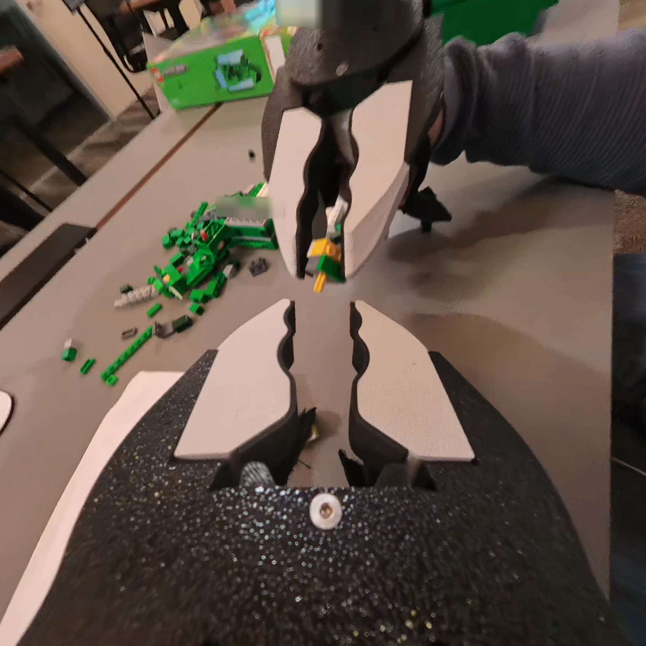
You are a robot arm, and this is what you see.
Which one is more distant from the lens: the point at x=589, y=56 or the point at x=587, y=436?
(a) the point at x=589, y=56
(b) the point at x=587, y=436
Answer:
a
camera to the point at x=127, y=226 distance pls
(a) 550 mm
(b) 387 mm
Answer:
b
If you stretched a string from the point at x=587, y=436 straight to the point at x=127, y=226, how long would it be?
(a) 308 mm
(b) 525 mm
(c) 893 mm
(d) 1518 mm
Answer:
b
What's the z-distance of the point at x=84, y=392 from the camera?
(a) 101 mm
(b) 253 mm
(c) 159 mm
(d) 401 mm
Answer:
b
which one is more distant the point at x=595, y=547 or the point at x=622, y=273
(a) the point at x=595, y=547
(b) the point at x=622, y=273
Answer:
b
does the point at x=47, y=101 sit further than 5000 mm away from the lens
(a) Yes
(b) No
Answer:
b
